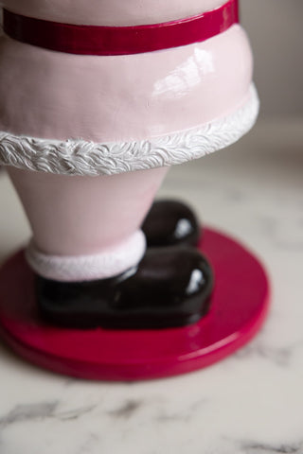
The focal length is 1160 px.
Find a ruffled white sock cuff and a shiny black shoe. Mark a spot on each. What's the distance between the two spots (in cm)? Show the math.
Ruffled white sock cuff: pixel (88, 262), depth ≈ 46.3 cm
Shiny black shoe: pixel (134, 294), depth ≈ 46.9 cm
Offset across the image ≈ 2.3 cm
Depth offset = 46.9 − 46.3 = 0.6 cm
Total distance = √(offset across the image² + depth offset²) = √(2.3² + 0.6²) = 2.4 cm
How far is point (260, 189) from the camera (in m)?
0.597
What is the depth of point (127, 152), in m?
0.412
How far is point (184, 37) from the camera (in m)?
0.415
